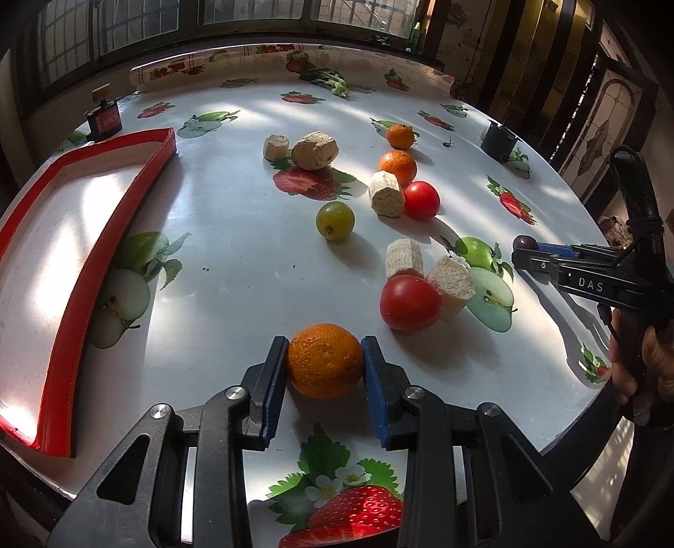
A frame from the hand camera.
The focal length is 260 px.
**Which one is closer up, the spot at column 119, row 178 or the spot at column 187, row 272?**
The spot at column 187, row 272.

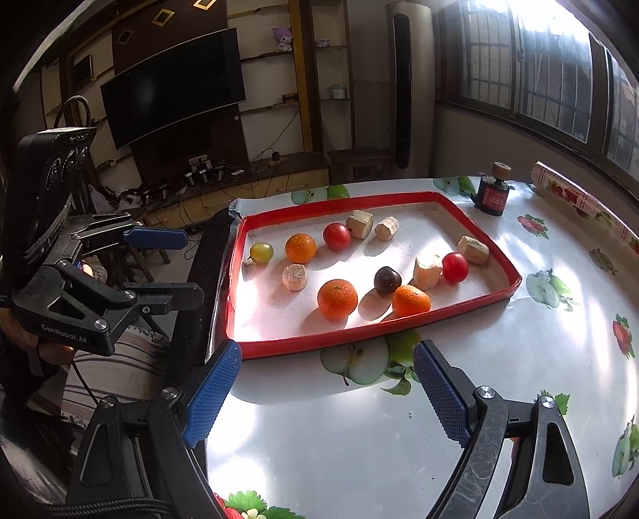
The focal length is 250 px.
**Which one is closer up, the spot at column 361, row 113 or the spot at column 287, row 365?**
The spot at column 287, row 365.

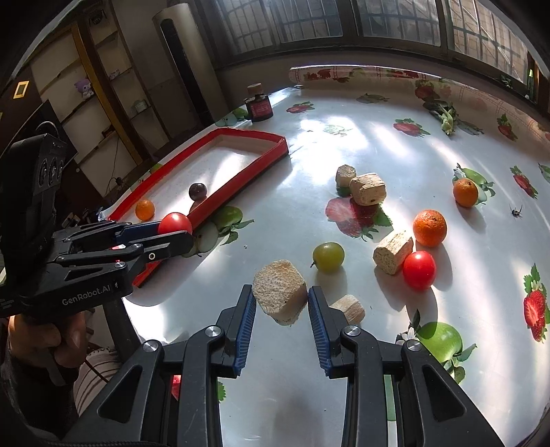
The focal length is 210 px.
**Which one is closer up, the spot at column 125, row 221 or the spot at column 327, row 366?**
The spot at column 327, row 366.

